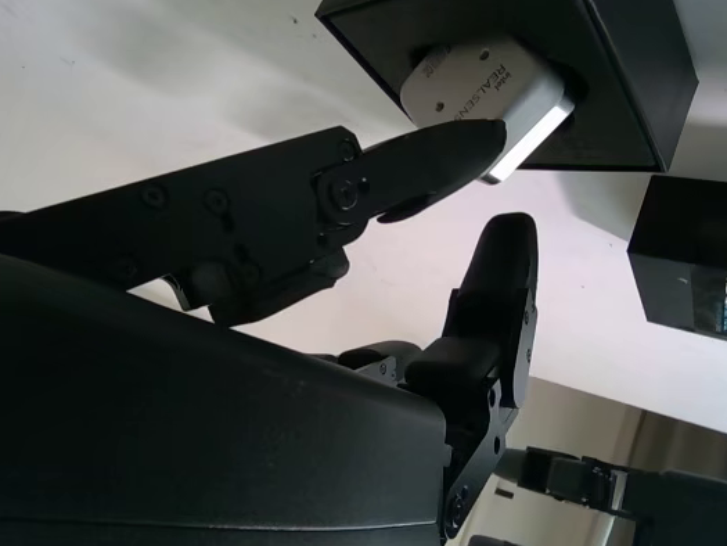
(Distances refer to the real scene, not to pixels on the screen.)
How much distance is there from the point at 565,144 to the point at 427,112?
0.162 feet

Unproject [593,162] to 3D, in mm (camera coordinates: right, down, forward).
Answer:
(76, -36, 173)

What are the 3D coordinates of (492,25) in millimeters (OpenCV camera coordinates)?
(33, -64, 138)

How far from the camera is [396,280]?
627mm

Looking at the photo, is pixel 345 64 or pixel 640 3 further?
pixel 345 64

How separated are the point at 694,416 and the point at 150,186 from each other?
2.267ft

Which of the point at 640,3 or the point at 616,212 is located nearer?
the point at 640,3

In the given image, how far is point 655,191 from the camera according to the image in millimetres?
225

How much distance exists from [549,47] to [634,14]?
0.073 feet

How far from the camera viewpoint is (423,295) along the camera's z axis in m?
0.645

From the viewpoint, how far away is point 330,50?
25.4cm

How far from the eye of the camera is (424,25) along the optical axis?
0.149 m

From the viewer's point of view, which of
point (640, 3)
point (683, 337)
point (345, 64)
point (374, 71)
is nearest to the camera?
point (640, 3)

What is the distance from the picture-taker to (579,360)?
1.977 feet

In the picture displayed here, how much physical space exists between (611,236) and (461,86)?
0.626 feet

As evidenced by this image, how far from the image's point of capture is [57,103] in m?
0.544

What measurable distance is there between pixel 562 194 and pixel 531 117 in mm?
154

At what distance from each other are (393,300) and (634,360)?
326 millimetres

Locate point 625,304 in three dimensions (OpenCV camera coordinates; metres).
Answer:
(0.191, 0.023, 0.383)

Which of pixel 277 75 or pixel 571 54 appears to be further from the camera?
pixel 277 75

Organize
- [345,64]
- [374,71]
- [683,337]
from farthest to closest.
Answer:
[683,337]
[345,64]
[374,71]

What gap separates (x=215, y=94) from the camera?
362 mm

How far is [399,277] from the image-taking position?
2.023ft
